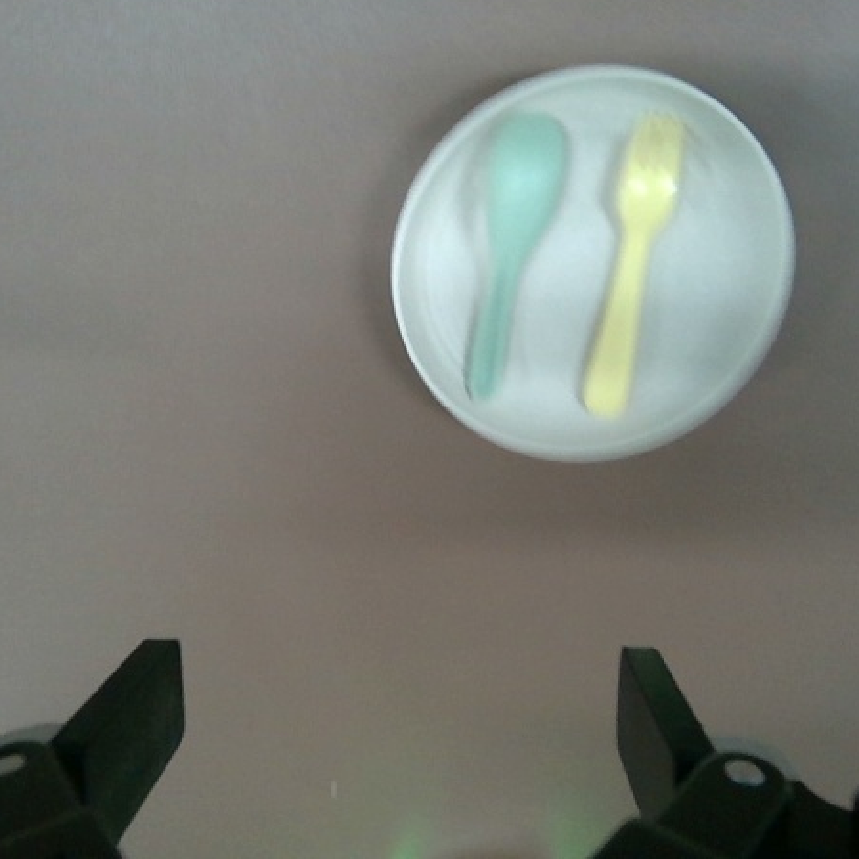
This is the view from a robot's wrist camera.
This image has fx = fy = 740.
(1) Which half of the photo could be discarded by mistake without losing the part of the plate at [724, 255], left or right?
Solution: left
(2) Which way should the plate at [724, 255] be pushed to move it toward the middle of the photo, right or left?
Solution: left
